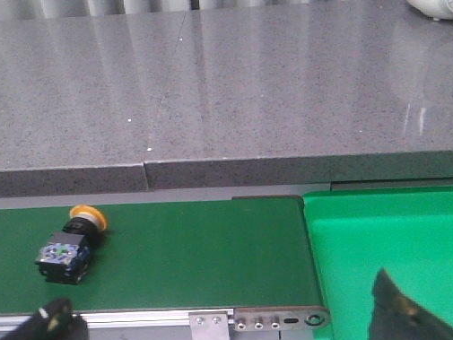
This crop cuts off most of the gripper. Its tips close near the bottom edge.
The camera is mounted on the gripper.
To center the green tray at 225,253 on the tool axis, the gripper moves 4mm to the right and 124mm down.
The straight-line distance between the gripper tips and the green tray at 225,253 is 314mm.
